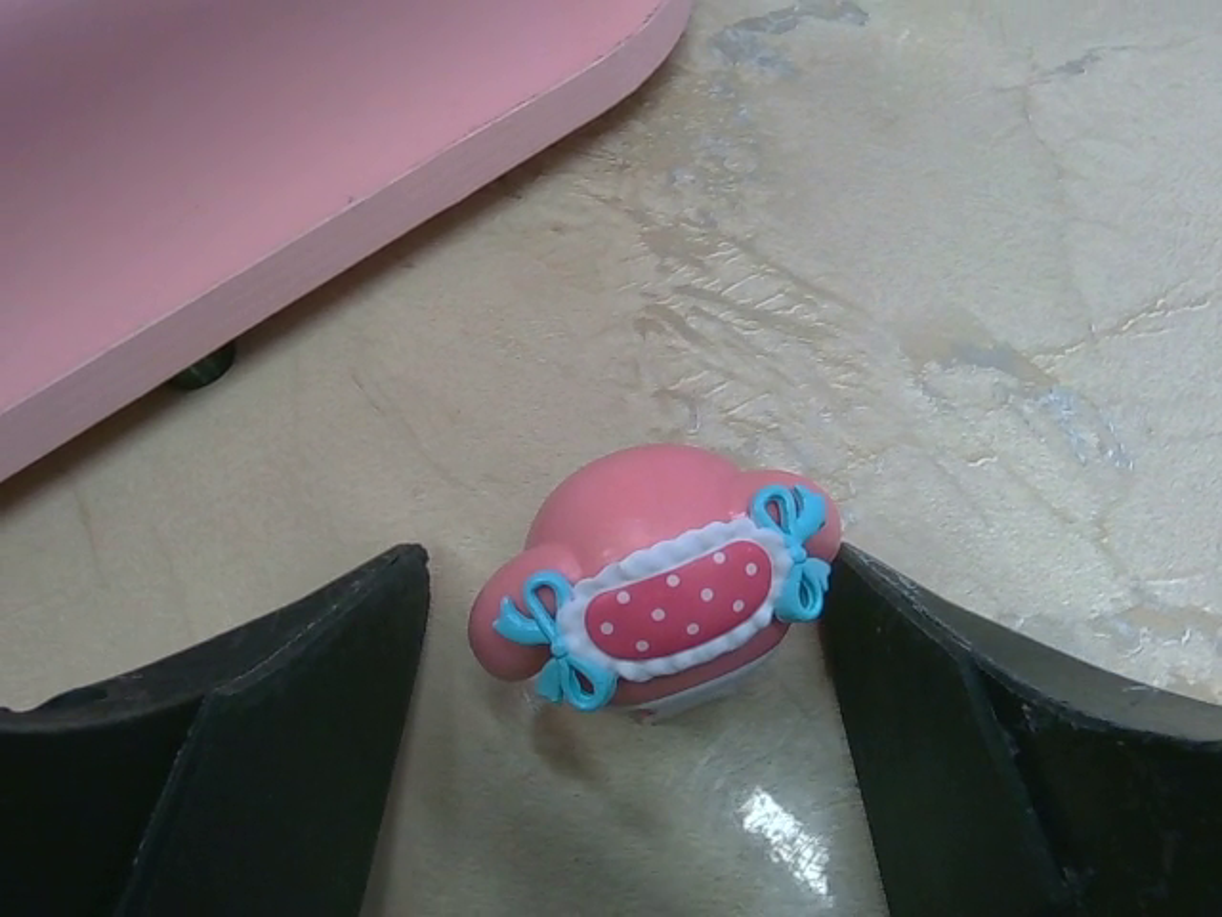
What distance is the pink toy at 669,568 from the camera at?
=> Estimated at 9.8 cm.
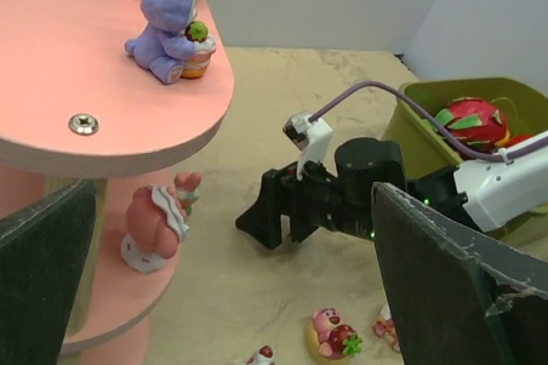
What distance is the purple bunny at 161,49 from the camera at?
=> Estimated at 25.7 cm.
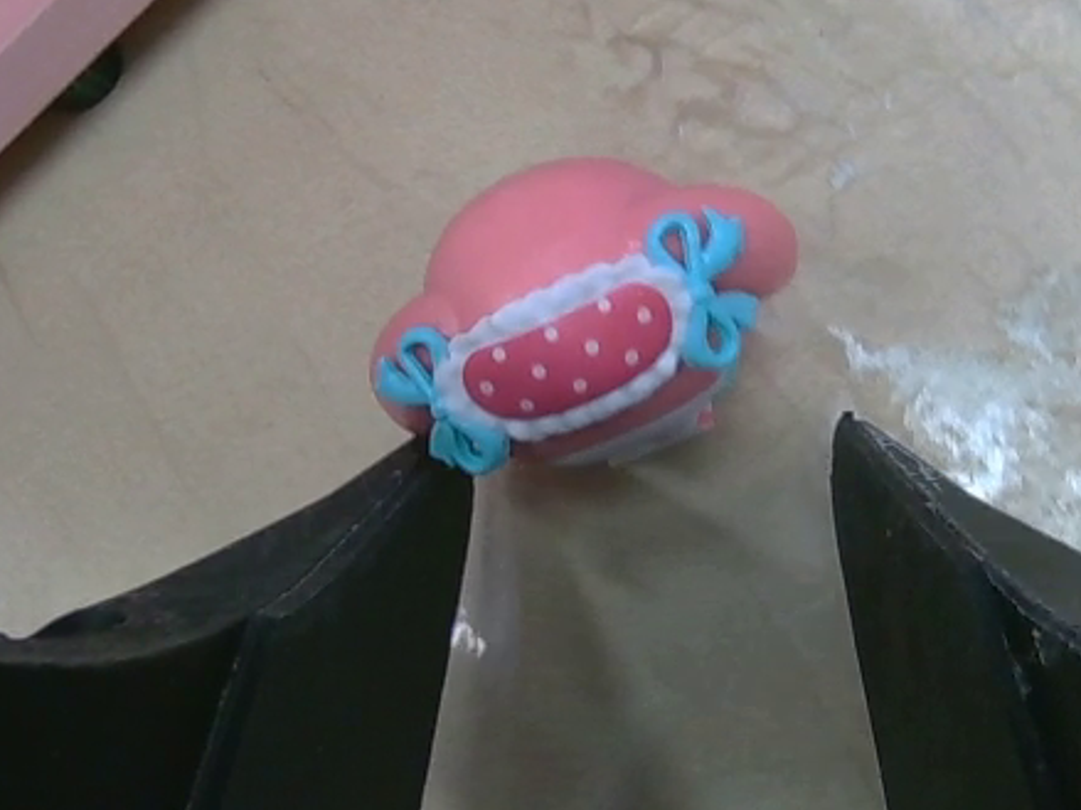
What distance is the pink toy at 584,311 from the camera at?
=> Estimated at 11.0 cm.
